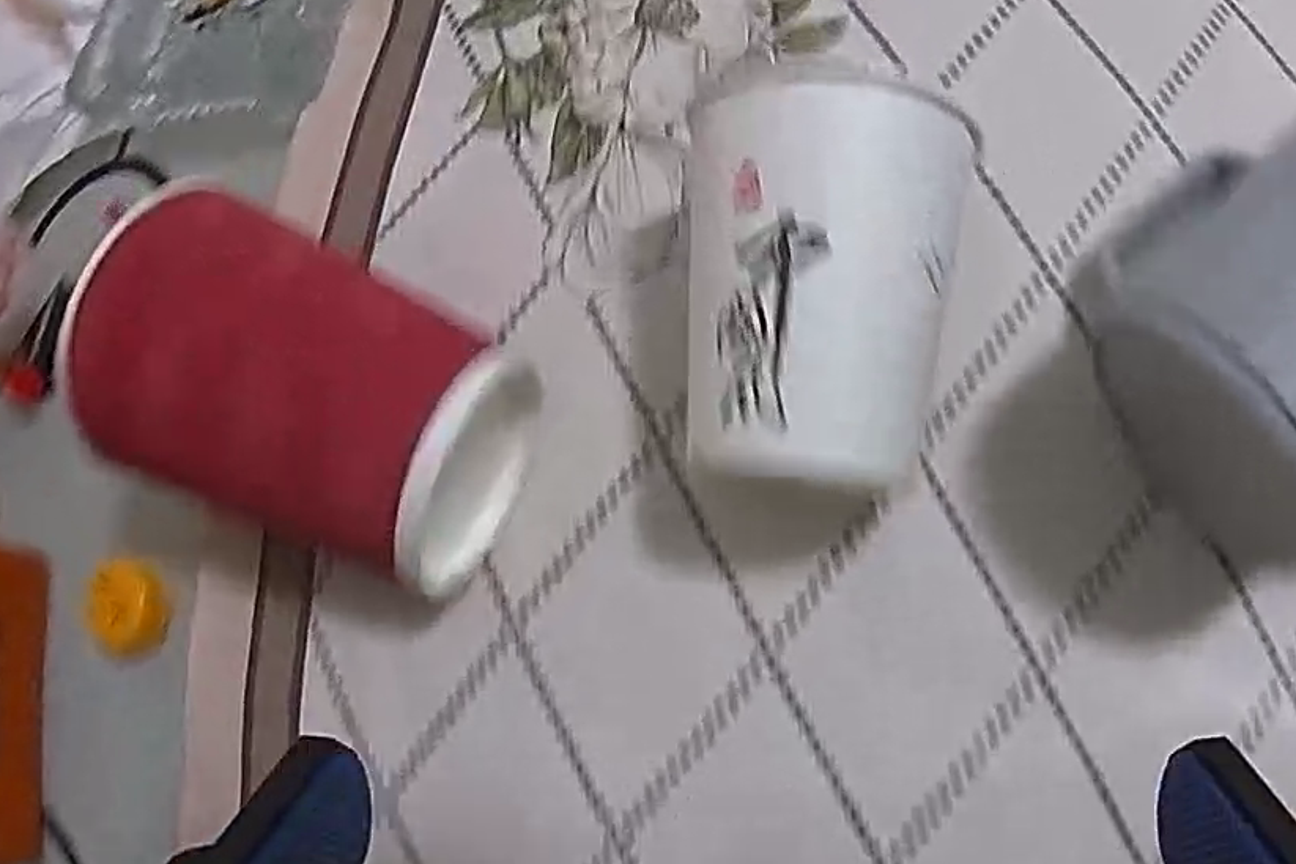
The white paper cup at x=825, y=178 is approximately 5.6 centimetres in width.
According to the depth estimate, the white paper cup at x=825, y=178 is 19.8 centimetres from the camera.
